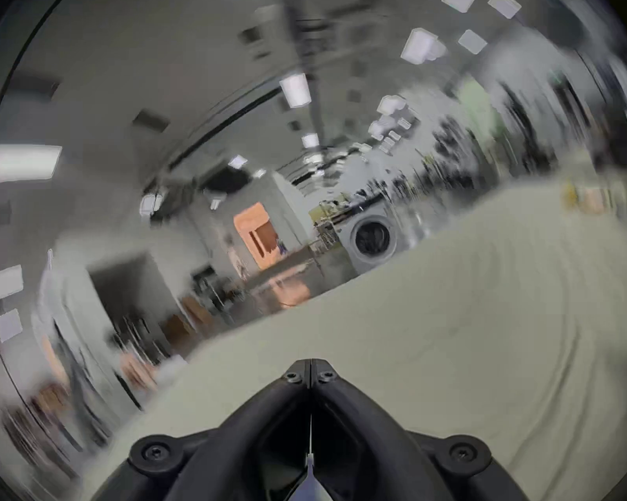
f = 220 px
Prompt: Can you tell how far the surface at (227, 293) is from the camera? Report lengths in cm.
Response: About 608.8 cm

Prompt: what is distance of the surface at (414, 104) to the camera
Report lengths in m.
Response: About 5.705 m

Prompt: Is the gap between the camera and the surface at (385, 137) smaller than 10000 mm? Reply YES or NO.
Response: YES

